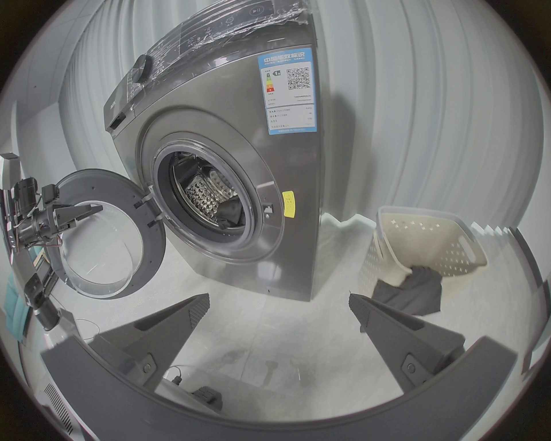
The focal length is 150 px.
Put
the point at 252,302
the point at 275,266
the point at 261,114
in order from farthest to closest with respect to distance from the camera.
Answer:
1. the point at 252,302
2. the point at 275,266
3. the point at 261,114

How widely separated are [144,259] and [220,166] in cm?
45.3

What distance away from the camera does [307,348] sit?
16.75 inches

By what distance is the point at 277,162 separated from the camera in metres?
0.223

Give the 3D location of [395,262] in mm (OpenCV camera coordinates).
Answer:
(280, 100, 286)

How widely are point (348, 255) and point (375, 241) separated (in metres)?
0.340

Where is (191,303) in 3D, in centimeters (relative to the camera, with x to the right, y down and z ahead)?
(-5.0, 5.0, 7.4)

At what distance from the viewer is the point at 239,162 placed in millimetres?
251

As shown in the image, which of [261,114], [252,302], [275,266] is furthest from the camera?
[252,302]

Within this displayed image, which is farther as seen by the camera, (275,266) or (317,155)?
(275,266)

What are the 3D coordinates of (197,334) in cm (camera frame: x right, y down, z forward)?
(-33.4, 48.3, 48.9)

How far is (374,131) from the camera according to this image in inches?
22.97

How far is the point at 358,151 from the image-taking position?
619 mm

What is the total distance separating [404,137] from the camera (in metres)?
0.501

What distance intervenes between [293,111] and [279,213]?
0.182 metres

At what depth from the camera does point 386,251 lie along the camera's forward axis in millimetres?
329

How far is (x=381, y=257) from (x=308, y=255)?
21.2cm

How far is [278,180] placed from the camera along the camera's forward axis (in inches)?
9.60

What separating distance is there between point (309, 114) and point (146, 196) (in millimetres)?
491

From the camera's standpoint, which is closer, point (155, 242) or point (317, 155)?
point (317, 155)

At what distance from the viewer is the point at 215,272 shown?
604 millimetres

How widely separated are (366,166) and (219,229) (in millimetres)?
777
